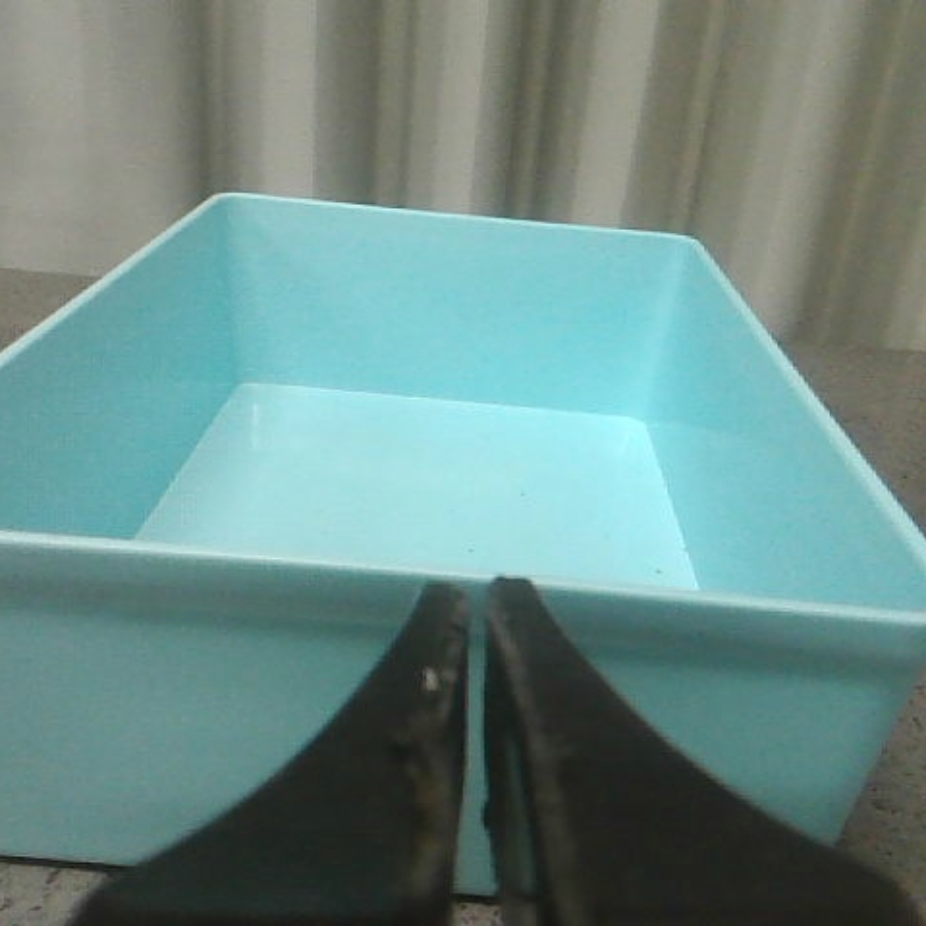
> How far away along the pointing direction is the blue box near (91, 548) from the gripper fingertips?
Looks like 74 mm.
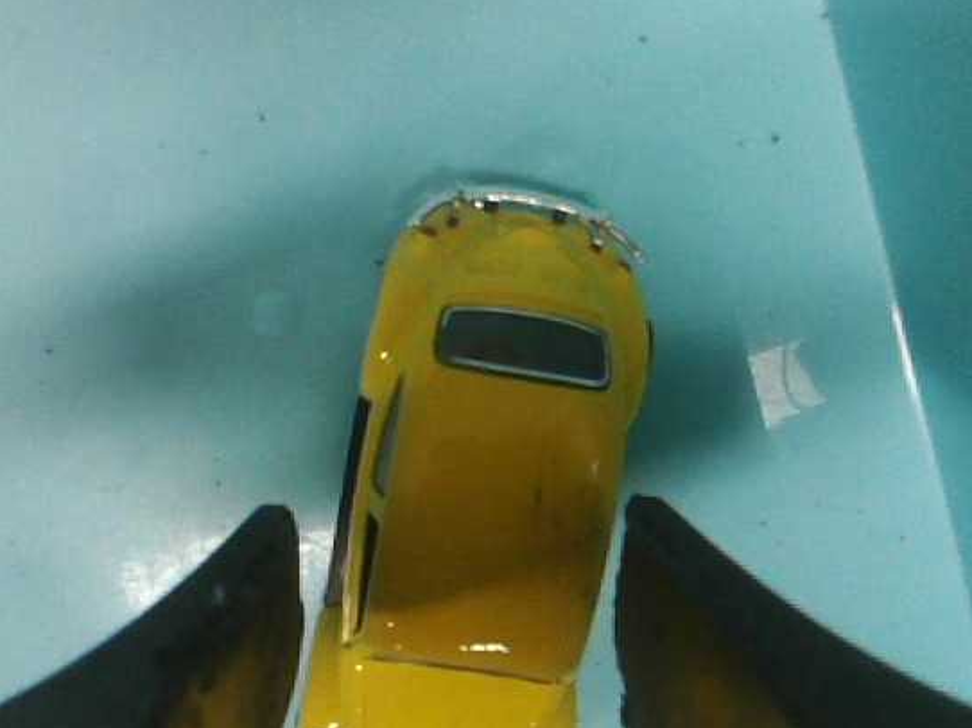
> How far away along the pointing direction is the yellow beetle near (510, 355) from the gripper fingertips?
Looks like 24 mm.
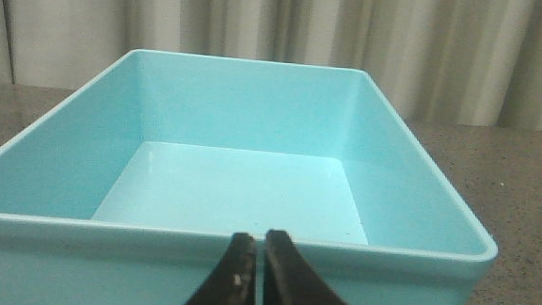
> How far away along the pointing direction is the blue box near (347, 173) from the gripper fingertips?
Looks like 335 mm.
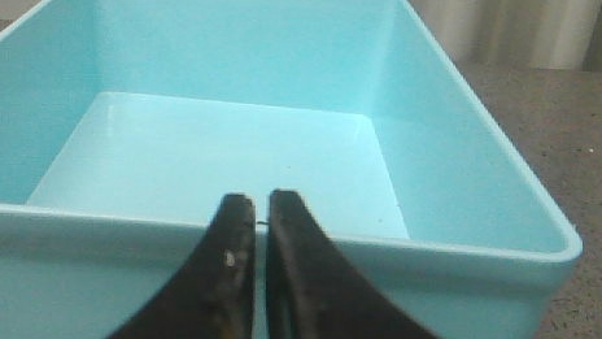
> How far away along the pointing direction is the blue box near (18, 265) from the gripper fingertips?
Looks like 74 mm.
